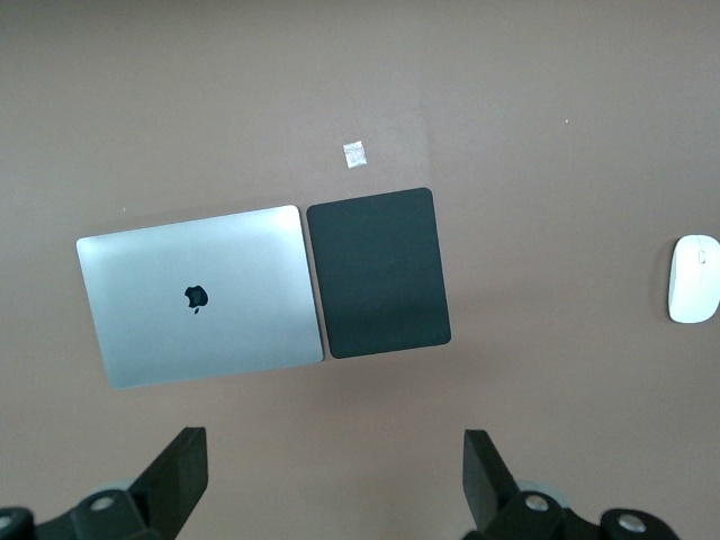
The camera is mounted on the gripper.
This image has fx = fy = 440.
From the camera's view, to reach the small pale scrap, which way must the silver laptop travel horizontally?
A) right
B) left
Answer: A)
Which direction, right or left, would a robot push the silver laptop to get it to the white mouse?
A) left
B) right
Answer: B)
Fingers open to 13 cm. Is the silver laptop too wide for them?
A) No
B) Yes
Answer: B)
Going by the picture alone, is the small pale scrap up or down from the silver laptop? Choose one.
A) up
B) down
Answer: A)
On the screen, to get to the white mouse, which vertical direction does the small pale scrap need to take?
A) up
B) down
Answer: B)
